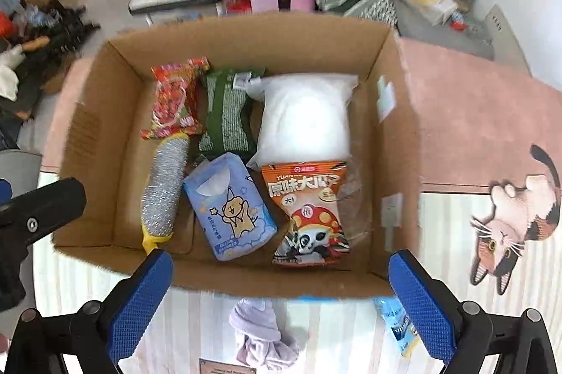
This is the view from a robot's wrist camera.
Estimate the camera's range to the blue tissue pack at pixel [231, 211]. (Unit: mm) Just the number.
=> 223
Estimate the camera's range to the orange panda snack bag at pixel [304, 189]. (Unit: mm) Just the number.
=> 228
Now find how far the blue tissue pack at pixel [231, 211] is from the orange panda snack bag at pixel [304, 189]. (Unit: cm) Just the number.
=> 6.6
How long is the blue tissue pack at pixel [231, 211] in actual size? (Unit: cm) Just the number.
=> 8.9
